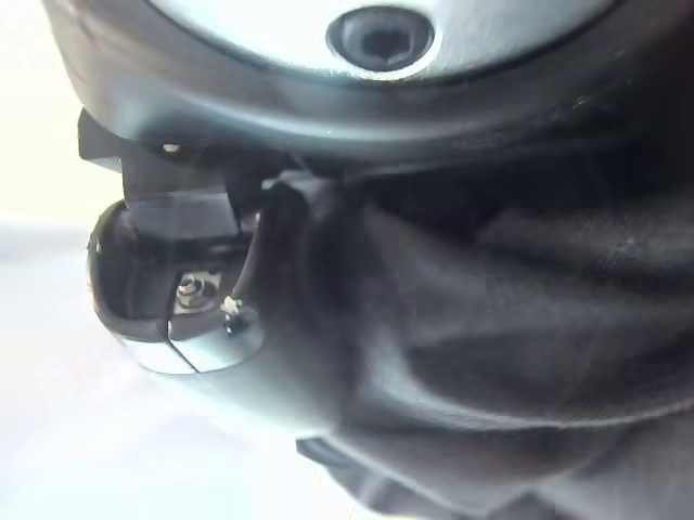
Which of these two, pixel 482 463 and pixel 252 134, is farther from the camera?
pixel 482 463

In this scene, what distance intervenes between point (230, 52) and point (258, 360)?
56 millimetres

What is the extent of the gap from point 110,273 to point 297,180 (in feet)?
0.14

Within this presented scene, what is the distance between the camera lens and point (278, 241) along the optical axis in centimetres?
6.8

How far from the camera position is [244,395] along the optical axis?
0.07 m

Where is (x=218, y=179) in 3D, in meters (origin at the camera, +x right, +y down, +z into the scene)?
(-0.027, -0.017, 0.065)

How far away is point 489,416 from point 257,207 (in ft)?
0.23

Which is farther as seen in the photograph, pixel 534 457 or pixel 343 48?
pixel 534 457

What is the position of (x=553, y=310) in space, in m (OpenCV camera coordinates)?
(0.040, 0.009, 0.066)

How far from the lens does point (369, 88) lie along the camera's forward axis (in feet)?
0.18

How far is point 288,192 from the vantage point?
73mm

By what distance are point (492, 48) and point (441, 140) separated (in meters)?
0.01

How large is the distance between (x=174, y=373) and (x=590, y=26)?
9.4 centimetres

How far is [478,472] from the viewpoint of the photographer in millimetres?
86

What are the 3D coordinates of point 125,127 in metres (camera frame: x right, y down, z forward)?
(-0.045, -0.027, 0.064)

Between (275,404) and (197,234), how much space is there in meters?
0.04

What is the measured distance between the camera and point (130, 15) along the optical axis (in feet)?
0.14

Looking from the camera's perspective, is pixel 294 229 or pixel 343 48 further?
pixel 294 229

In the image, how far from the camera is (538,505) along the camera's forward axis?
0.288 ft

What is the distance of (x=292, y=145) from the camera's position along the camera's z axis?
62 millimetres

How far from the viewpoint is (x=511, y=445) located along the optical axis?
83 millimetres
